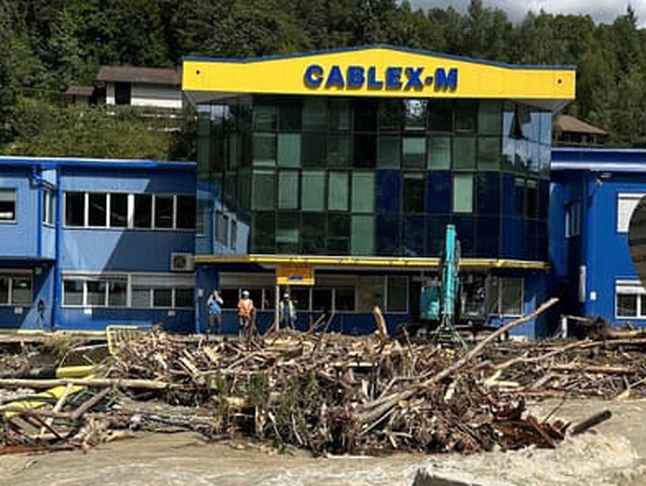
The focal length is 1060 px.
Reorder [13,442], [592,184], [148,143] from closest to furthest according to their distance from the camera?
[13,442] < [592,184] < [148,143]

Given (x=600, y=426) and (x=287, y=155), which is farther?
(x=287, y=155)

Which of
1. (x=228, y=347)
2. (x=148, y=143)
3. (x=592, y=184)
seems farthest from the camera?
(x=148, y=143)

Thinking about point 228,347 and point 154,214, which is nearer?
point 228,347

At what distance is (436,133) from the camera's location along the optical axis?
38407 mm

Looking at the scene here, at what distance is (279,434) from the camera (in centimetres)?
1664

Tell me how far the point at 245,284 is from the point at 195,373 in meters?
19.7

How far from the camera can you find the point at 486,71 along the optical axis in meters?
38.0

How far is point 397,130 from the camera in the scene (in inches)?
1512

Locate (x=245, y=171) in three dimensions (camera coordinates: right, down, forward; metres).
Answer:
(-2.79, -2.54, 38.32)

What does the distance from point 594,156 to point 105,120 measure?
40.1 meters

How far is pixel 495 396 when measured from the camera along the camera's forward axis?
17.0m

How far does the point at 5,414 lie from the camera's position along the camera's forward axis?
52.6 ft

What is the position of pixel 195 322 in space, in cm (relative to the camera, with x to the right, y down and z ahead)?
(-483, 304, 4034)

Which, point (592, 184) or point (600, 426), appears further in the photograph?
point (592, 184)

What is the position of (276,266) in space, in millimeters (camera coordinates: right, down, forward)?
(-1661, 861, 37901)

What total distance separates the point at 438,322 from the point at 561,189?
37.3 feet

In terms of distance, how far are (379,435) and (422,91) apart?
925 inches

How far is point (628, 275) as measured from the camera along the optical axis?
37412mm

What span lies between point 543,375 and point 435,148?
17.4 metres

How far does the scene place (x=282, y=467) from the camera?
1526 cm

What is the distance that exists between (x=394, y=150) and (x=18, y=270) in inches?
607

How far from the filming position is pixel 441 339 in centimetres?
2446
